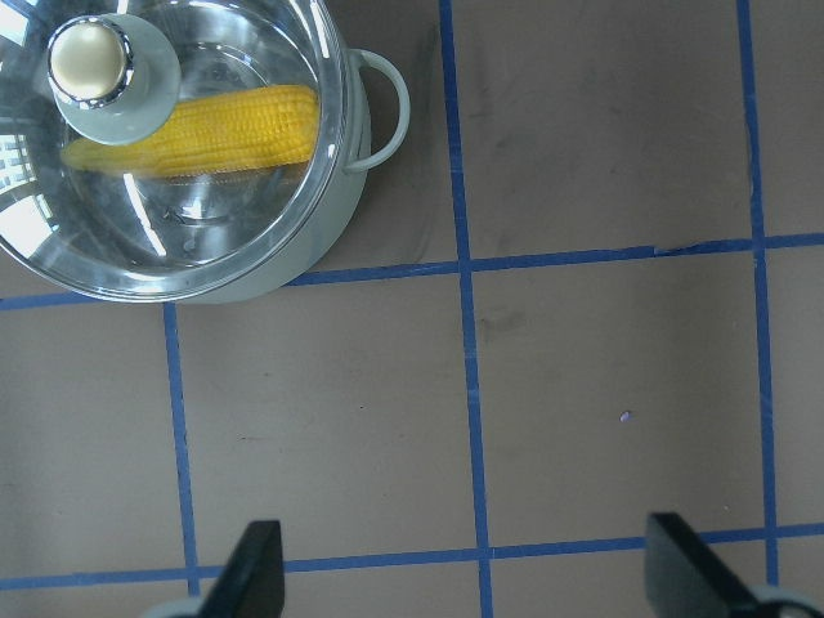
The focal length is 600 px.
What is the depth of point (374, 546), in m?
0.49
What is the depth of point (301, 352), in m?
0.49
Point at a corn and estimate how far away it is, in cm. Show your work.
Location: (262, 128)
Edges: (185, 102), (196, 174)
Size in the image = √((196 - 185)² + (174 - 102)²) = 73 px
Real size ≈ 4.7 cm
Depth = focal length × real size / size in the image = 600 × 4.7 / 73 = 38.6 cm
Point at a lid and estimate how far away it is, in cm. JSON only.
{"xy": [142, 192], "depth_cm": 40.5}
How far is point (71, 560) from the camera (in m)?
0.50
